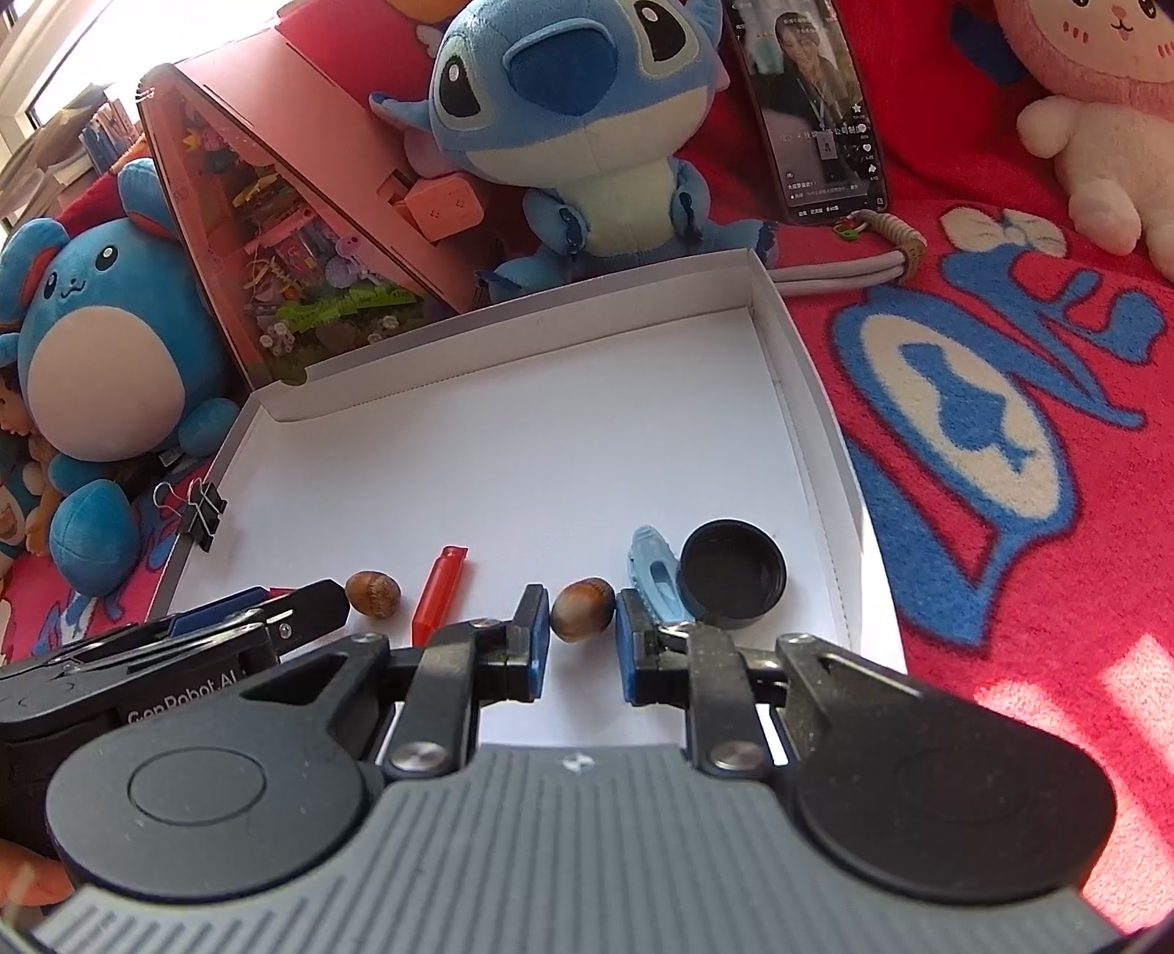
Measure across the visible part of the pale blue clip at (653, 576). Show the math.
True span ≈ 1.5 cm
Edges: (630, 582), (676, 571)
Apparent span = √((676 - 630)² + (582 - 571)²) = 47 px
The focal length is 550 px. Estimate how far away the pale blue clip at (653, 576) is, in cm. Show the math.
Depth = focal length · true span / apparent span = 550 · 1.5 / 47 = 17.6 cm
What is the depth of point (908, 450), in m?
0.179
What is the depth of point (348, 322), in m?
0.308
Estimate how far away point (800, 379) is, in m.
0.185
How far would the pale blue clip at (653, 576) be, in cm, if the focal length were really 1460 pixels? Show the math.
Depth = focal length · true span / apparent span = 1460 · 1.5 / 47 = 46.6 cm
